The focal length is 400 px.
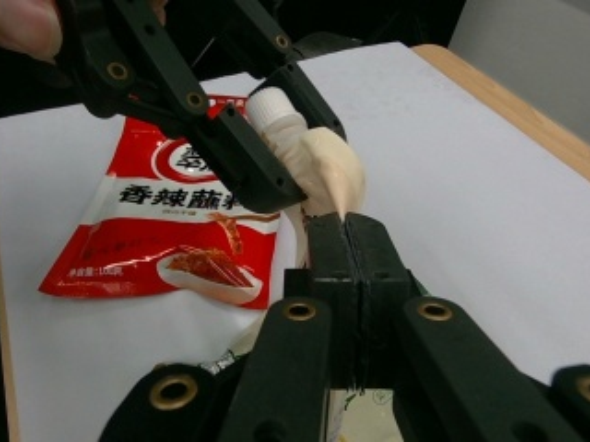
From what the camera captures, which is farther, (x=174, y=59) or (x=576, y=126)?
(x=576, y=126)

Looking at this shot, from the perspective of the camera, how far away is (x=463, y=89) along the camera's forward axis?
0.514 metres

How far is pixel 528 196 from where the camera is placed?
0.367m

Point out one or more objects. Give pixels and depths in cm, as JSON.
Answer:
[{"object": "cap", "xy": [273, 105], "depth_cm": 14.7}]

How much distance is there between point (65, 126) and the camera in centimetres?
39.9

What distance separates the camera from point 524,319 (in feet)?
0.930

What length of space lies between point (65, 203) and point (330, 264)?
0.320 meters

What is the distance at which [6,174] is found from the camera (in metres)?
0.353

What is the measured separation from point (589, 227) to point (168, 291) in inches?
14.10

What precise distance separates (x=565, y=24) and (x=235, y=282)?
1487 millimetres

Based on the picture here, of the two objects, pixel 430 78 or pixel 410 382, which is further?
pixel 430 78

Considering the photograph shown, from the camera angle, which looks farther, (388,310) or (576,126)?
(576,126)

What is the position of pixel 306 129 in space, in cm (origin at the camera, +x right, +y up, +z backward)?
(0.5, 3.5, -15.4)

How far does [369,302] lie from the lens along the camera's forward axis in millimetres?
77

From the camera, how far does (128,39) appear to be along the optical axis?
119 mm

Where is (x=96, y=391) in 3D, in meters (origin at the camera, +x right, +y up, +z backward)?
(-0.118, -0.102, -0.241)

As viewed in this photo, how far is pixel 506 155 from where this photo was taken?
1.326ft

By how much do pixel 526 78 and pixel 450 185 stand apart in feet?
4.399
